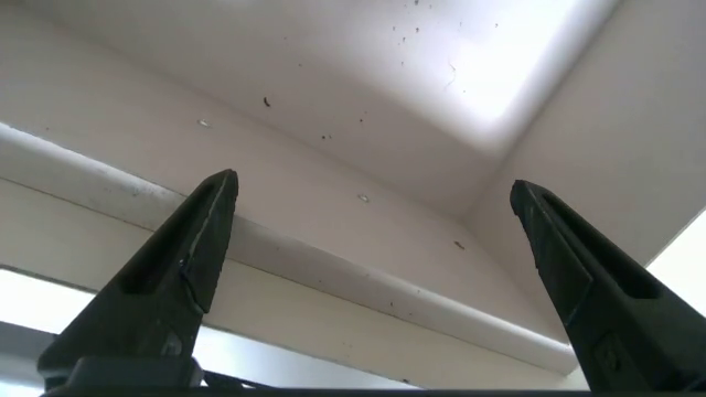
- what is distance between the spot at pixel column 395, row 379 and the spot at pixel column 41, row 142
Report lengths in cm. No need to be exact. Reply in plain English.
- The direct distance between the spot at pixel column 395, row 379 and the spot at pixel column 41, row 142 works out to 14 cm.
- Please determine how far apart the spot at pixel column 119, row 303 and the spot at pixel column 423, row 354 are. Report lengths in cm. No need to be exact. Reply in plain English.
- The straight-line distance between the spot at pixel column 119, row 303 and the spot at pixel column 423, row 354 is 12 cm.
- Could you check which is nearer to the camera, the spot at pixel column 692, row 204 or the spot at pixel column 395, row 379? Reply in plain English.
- Between the spot at pixel column 692, row 204 and the spot at pixel column 395, row 379, the one more in the foreground is the spot at pixel column 395, row 379.
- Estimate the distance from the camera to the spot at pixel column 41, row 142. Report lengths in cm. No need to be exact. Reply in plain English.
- The spot at pixel column 41, row 142 appears at a camera distance of 11 cm.
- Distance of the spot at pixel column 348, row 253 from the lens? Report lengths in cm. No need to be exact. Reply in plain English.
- The depth of the spot at pixel column 348, row 253 is 15 cm.
